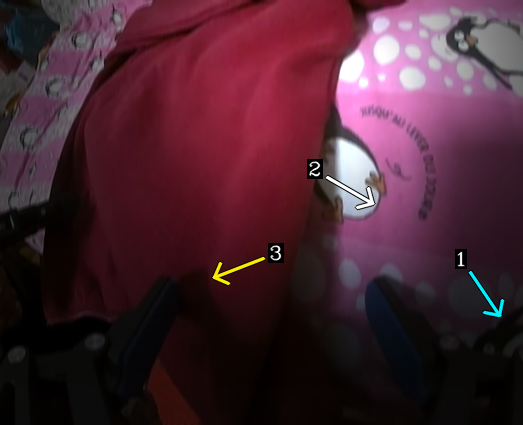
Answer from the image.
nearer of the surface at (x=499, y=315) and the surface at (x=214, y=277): The surface at (x=499, y=315)
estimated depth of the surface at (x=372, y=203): 0.116 metres
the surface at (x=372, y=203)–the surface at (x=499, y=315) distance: 0.071 metres
